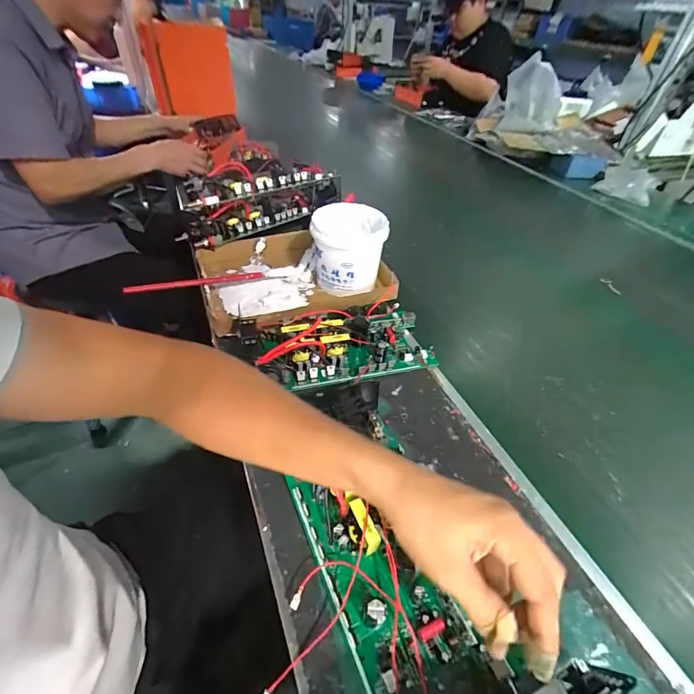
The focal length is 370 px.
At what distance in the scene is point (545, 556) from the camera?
0.24 meters

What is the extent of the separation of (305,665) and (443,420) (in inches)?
11.15

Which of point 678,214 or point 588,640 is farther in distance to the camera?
point 678,214

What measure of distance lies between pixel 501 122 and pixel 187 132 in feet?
3.79

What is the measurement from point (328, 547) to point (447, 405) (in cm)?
23.1

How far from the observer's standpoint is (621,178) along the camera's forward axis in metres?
1.19

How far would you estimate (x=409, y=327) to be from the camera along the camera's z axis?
594mm

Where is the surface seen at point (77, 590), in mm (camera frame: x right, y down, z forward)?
(-218, 197, 297)

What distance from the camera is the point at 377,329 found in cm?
56.5

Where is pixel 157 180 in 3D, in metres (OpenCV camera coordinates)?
(-1.077, -0.945, 2.088)

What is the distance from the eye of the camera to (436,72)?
178.8 centimetres

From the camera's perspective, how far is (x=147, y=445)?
1213mm

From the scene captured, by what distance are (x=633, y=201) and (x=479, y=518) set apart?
1.20 meters

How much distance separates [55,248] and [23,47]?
39.8cm

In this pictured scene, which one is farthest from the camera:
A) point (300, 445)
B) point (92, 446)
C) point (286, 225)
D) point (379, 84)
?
point (379, 84)

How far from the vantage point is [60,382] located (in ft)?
0.92

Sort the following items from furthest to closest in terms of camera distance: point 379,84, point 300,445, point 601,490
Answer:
point 379,84 > point 601,490 > point 300,445

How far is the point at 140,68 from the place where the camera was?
4.209ft

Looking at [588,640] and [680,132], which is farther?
[680,132]

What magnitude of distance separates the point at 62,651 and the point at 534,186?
1562mm

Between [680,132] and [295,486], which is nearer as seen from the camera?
[295,486]

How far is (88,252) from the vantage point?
920mm

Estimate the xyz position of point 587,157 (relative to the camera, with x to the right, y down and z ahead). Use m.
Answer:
(0.745, -0.588, 1.138)
